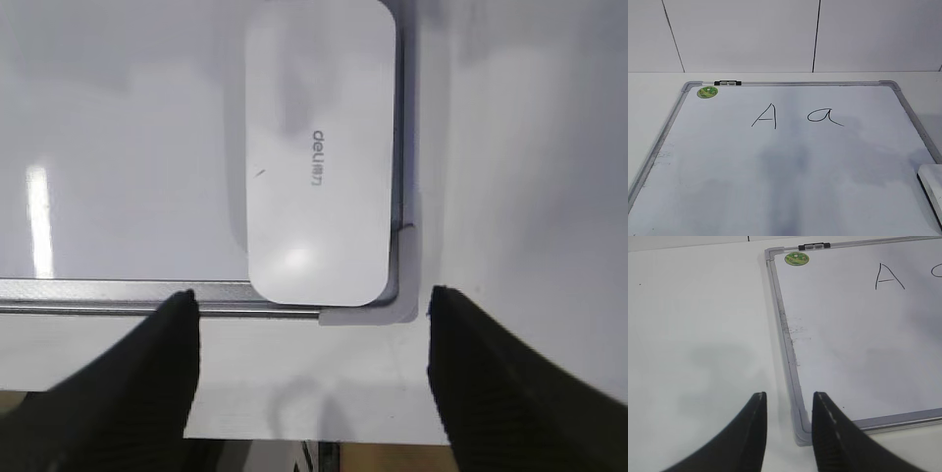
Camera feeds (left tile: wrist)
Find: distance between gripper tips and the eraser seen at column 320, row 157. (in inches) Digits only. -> 3.7
